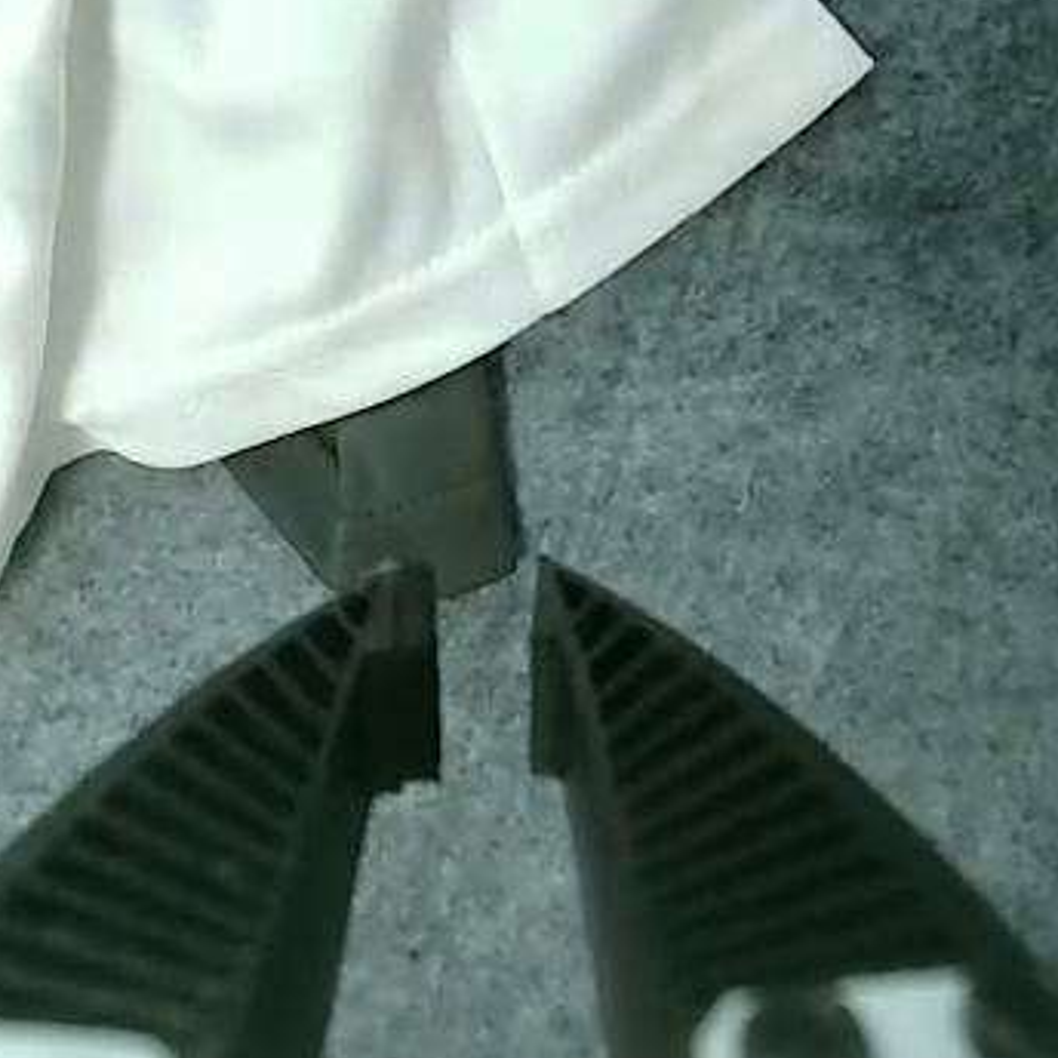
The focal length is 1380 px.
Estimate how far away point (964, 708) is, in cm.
23.6
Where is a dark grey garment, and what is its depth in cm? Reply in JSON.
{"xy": [401, 484], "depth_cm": 22.9}
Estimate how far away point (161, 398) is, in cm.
22.3
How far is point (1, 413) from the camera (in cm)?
21.5
